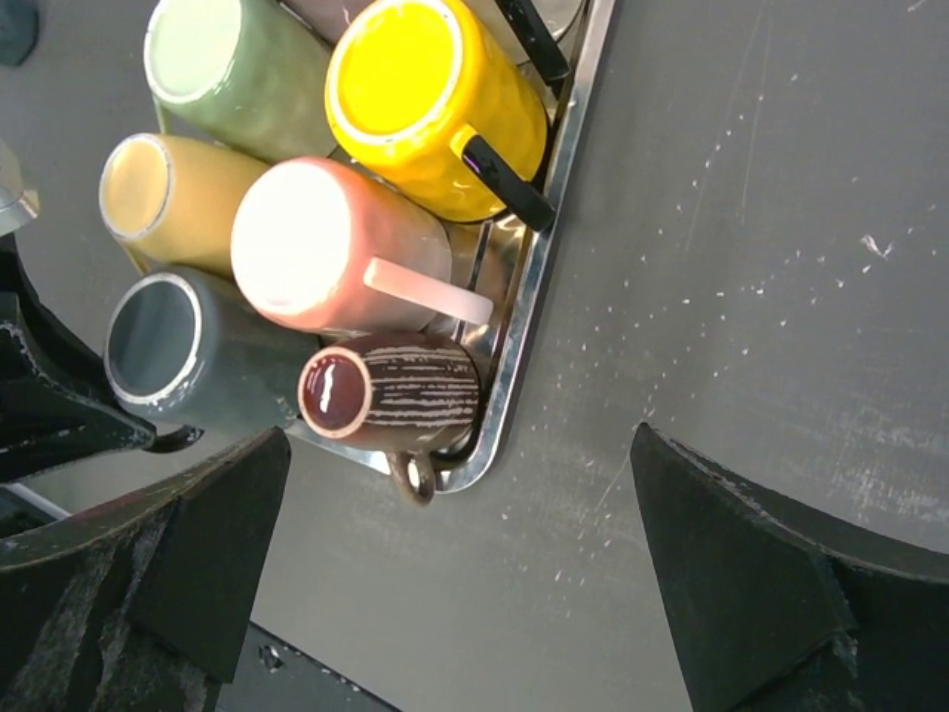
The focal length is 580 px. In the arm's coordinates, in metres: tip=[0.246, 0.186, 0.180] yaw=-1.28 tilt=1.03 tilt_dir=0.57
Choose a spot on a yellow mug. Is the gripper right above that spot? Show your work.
Yellow mug: at (430, 104)
Spot straight below the gripper: (596, 428)
Error right in the picture ~ -0.049 m
Error up in the picture ~ 0.138 m
Picture right, in the arm's axes = (cos(yaw), sin(yaw)) = (cos(-1.28), sin(-1.28)) = (0.287, -0.958)
Picture up, in the arm's axes = (-sin(yaw), cos(yaw)) = (0.958, 0.287)
Move = error right * picture right + error up * picture up = -0.049 * (0.287, -0.958) + 0.138 * (0.958, 0.287) = (0.118, 0.087) m
Target = tip + move = (0.246, 0.186) + (0.118, 0.087) = (0.364, 0.273) m
Distance to move = sqrt(0.118**2 + 0.087**2) = 0.147 m
Lined up (within 0.02 m)? 0.147 >= 0.02, so no
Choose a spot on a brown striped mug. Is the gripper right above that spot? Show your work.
Brown striped mug: at (396, 393)
Spot straight below the gripper: (596, 428)
Error right in the picture ~ -0.076 m
Error up in the picture ~ 0.015 m
Picture right, in the arm's axes = (cos(yaw), sin(yaw)) = (cos(-1.28), sin(-1.28)) = (0.287, -0.958)
Picture up, in the arm's axes = (-sin(yaw), cos(yaw)) = (0.958, 0.287)
Move = error right * picture right + error up * picture up = -0.076 * (0.287, -0.958) + 0.015 * (0.958, 0.287) = (-0.007, 0.077) m
Target = tip + move = (0.246, 0.186) + (-0.007, 0.077) = (0.239, 0.263) m
Distance to move = sqrt((-0.007)**2 + 0.077**2) = 0.077 m
Lined up (within 0.02 m)? 0.077 >= 0.02, so no
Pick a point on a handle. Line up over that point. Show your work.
Handle: at (383, 275)
Spot straight below the gripper: (596, 428)
Error right in the picture ~ -0.082 m
Error up in the picture ~ 0.071 m
Picture right, in the arm's axes = (cos(yaw), sin(yaw)) = (cos(-1.28), sin(-1.28)) = (0.287, -0.958)
Picture up, in the arm's axes = (-sin(yaw), cos(yaw)) = (0.958, 0.287)
Move = error right * picture right + error up * picture up = -0.082 * (0.287, -0.958) + 0.071 * (0.958, 0.287) = (0.044, 0.099) m
Target = tip + move = (0.246, 0.186) + (0.044, 0.099) = (0.290, 0.285) m
Distance to move = sqrt(0.044**2 + 0.099**2) = 0.108 m
Lined up before the move (within 0.02 m)? 0.108 >= 0.02, so no
